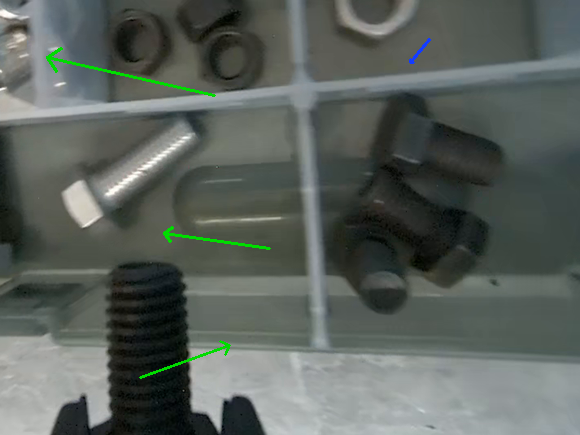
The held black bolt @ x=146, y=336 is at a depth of 8.5 cm.
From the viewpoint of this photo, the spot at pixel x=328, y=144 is 19.5 cm away.
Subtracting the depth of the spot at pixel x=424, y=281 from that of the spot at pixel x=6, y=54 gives -2.8 cm.
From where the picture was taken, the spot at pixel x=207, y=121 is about 19.5 cm away.
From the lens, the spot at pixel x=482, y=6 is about 18.7 cm away.
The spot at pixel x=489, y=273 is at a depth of 20.1 cm.
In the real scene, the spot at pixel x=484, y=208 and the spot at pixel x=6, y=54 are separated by 16.6 cm, point to point.
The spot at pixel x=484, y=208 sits 19.8 cm from the camera.
